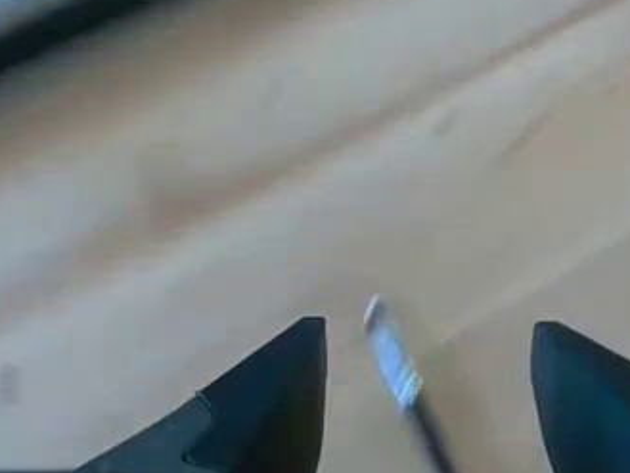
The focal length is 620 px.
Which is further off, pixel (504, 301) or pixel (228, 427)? From the camera's viewpoint, the farther of pixel (504, 301) and pixel (228, 427) is pixel (504, 301).
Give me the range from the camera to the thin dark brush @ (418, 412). Relative to the camera, the thin dark brush @ (418, 412) sits at a depth of 23.3 cm.
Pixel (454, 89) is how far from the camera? The camera is separated from pixel (454, 89) by 26.5 cm.
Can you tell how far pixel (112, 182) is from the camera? Measured from the camera, pixel (112, 182) is 26.6 cm away.
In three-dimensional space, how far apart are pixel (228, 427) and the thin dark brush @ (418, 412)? The estimated distance from the thin dark brush @ (418, 412) to pixel (228, 427) is 18.0 cm.
